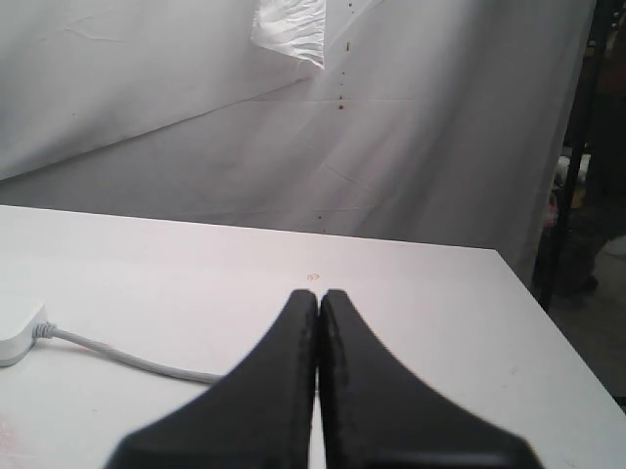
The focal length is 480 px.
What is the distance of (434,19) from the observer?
3.196 ft

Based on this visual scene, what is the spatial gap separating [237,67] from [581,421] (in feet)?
2.669

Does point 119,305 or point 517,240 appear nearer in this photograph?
point 119,305

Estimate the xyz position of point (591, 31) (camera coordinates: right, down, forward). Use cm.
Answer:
(58.4, -38.9, 102.0)

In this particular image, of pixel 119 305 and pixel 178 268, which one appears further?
pixel 178 268

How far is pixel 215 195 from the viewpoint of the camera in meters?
1.050

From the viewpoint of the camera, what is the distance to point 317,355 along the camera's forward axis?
10.3 cm

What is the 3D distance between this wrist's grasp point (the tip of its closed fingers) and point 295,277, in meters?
0.470

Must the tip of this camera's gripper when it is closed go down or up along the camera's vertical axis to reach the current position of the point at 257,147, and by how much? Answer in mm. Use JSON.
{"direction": "up", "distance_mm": 182}

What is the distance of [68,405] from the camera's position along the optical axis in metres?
0.370

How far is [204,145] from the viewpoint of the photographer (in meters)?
1.007

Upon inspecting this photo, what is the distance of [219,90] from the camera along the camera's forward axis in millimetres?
970

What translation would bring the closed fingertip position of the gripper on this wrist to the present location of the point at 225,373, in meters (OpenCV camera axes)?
(-0.077, 0.102, 0.299)

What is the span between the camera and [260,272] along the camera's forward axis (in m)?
0.594

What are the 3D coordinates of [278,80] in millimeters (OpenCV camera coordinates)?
(-70, -276, 976)

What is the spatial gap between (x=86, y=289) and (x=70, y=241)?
12.4 centimetres

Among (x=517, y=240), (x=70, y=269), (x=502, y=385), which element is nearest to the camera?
(x=502, y=385)

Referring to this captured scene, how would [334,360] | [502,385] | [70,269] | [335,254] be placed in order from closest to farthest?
[334,360]
[502,385]
[70,269]
[335,254]

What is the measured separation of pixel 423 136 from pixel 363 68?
19.8 cm

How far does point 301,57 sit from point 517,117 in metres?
0.514

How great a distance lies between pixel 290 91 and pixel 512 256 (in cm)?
67.0

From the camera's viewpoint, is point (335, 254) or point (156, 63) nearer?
point (335, 254)

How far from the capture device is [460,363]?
467 mm

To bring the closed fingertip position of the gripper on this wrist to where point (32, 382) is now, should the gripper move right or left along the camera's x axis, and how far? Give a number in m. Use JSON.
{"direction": "left", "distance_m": 0.224}

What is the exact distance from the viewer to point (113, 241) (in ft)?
2.055

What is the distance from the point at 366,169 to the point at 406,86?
7.61 inches

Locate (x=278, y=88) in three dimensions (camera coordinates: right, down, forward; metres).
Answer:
(-0.070, -0.262, 0.982)
